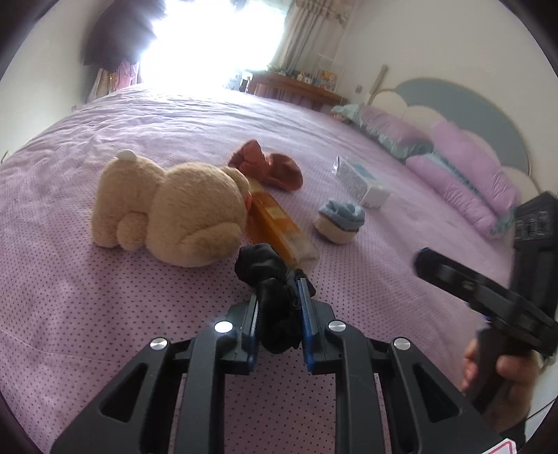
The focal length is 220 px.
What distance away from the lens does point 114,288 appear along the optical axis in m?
0.11

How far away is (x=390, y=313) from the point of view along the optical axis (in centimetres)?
17.3

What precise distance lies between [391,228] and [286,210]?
18.6 cm

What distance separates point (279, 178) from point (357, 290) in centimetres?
16.1

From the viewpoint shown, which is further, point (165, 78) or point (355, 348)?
point (165, 78)

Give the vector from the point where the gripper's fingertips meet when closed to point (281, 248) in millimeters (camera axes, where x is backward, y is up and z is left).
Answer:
(-25, 24, -1)

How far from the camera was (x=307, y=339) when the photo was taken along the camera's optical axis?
75 millimetres

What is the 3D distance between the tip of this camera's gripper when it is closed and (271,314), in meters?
0.04

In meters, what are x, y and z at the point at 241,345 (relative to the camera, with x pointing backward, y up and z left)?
(-0.073, -0.043, 0.015)

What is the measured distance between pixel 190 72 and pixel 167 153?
2444 mm

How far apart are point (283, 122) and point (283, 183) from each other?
1.673 ft

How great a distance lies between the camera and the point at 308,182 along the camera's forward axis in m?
0.32

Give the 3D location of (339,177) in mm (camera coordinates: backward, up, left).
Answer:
(-369, 101, -107)

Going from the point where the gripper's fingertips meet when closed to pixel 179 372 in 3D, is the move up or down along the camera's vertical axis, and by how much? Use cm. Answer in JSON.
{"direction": "down", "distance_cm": 2.0}

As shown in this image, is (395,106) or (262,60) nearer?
(395,106)

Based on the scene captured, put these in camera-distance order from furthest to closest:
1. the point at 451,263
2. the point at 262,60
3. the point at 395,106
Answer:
the point at 262,60 > the point at 395,106 > the point at 451,263

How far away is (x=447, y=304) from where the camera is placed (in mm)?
217

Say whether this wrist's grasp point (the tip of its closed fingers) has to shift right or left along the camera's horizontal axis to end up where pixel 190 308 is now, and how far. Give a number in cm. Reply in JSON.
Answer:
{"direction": "left", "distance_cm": 5.6}

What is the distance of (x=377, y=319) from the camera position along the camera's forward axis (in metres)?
0.16

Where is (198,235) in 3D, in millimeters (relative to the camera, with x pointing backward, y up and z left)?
(-122, -1, 49)

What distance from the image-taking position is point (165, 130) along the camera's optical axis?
1.050 feet

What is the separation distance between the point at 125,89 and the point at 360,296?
1172 millimetres

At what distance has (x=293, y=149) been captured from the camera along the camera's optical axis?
0.43 meters

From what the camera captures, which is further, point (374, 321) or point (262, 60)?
point (262, 60)

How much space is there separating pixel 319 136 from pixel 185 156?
0.54m

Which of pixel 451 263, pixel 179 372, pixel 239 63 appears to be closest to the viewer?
pixel 179 372

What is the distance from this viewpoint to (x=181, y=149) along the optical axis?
27.4 cm
